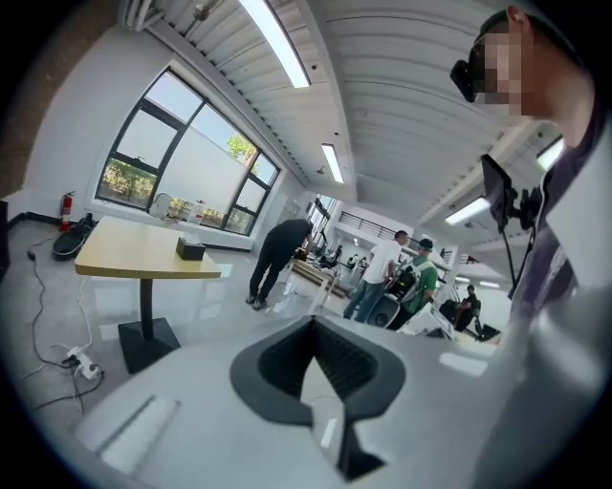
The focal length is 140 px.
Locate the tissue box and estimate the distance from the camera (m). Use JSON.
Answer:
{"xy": [189, 249], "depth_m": 0.550}

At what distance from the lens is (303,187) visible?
4.617 m

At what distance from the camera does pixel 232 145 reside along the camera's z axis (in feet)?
7.878

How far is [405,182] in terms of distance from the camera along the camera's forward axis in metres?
2.354

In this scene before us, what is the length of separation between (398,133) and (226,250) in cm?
379.7

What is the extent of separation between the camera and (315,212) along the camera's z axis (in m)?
4.934

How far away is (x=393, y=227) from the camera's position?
15.261 feet

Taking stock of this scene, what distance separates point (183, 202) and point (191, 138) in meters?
1.153

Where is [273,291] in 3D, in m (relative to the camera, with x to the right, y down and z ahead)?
(-0.583, 0.776, 2.265)

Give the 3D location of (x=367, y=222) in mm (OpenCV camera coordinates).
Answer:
(2118, -811, 4929)

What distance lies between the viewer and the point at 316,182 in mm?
4461

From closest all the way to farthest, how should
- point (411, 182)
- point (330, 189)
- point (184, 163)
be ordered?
point (184, 163) < point (411, 182) < point (330, 189)

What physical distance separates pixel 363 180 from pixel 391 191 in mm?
693

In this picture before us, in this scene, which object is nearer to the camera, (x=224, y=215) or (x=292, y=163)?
(x=224, y=215)

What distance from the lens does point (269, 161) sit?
11.060 feet

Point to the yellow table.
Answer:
(116,261)

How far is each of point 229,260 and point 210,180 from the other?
5.282 feet

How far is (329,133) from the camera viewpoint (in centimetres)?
206.3

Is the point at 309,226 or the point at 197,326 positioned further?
the point at 309,226
